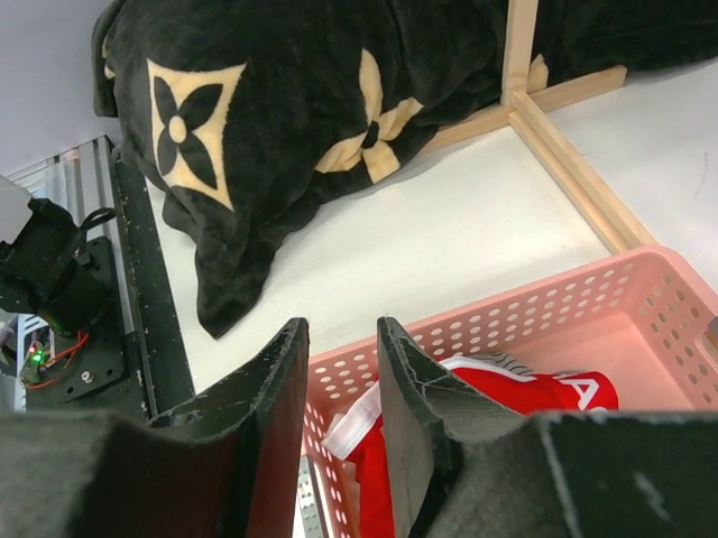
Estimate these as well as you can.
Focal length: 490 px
the basket @ <568, 303> horizontal offset from tool tip (millimeters): 171 to the right
end effector advance needed to reach the basket @ <568, 303> (millimeters): 132
